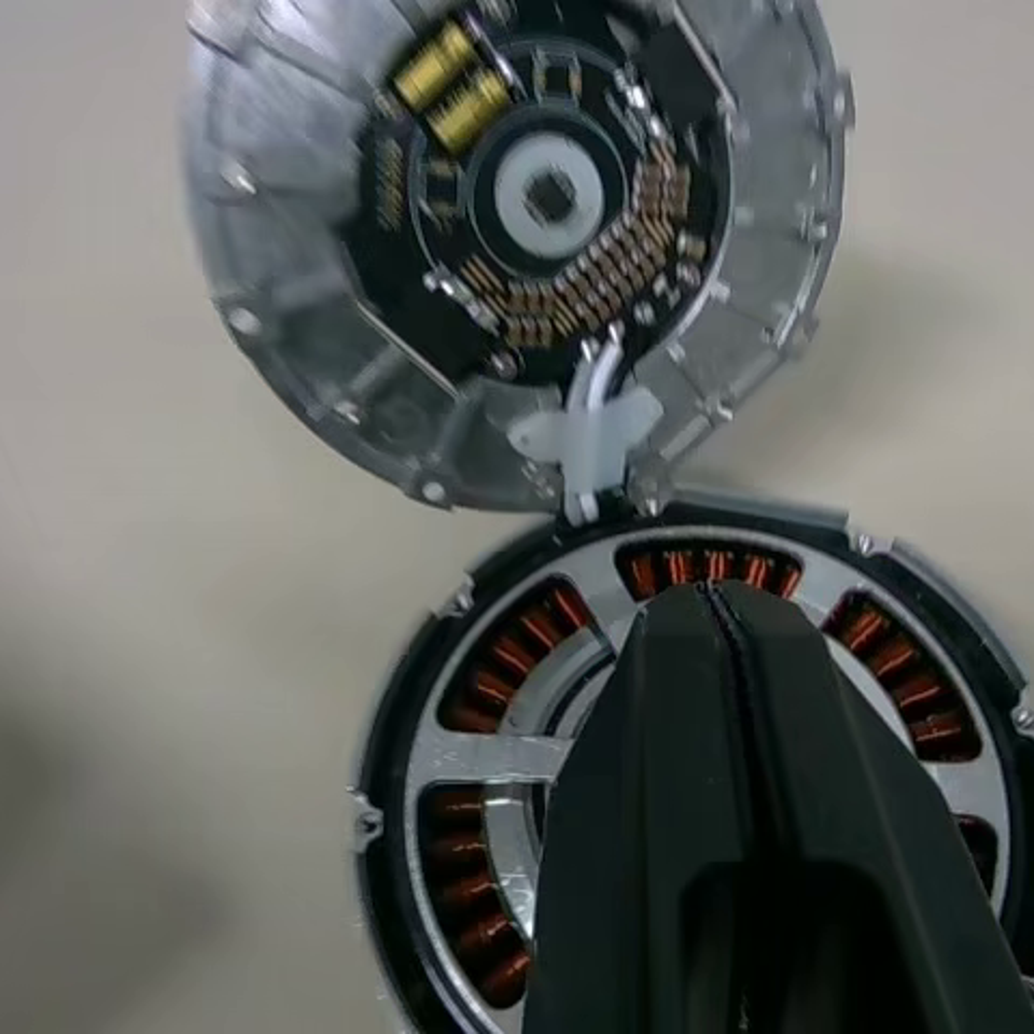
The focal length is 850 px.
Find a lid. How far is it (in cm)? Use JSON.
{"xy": [518, 238], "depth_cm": 11.7}
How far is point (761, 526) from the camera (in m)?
0.118
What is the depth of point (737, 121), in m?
0.114
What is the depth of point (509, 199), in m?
0.115
